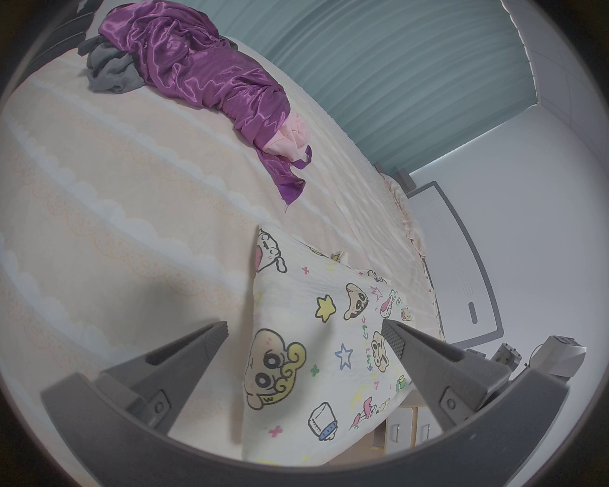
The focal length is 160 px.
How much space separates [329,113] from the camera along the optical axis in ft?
3.887

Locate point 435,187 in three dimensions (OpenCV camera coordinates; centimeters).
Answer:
(131.2, -56.1, 131.3)

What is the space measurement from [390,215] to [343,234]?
24.12 inches

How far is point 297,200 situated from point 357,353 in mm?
203

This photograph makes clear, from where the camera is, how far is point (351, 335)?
127mm

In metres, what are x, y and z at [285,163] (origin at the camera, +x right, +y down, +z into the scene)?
(-0.027, -0.125, 0.239)

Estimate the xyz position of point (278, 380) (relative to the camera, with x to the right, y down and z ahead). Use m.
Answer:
(-0.015, 0.079, 0.077)

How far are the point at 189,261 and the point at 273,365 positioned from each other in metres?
0.091

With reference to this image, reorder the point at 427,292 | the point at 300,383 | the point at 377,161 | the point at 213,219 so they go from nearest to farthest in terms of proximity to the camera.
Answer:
the point at 300,383 → the point at 213,219 → the point at 427,292 → the point at 377,161

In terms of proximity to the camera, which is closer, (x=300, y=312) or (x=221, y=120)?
(x=300, y=312)

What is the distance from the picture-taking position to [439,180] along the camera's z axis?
1310 millimetres

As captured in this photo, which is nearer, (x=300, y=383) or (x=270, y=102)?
(x=300, y=383)

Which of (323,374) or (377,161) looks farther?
(377,161)

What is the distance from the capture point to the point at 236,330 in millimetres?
110

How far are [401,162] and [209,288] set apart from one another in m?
2.074

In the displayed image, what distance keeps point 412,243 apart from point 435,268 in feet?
1.185

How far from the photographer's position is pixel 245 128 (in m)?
0.182

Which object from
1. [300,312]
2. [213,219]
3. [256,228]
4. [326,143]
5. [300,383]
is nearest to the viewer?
[300,383]

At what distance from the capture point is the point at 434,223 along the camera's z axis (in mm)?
1226

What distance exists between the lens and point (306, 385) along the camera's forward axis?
0.079 meters

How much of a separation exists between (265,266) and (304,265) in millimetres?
32

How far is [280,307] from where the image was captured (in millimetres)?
101

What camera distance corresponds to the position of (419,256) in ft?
3.737
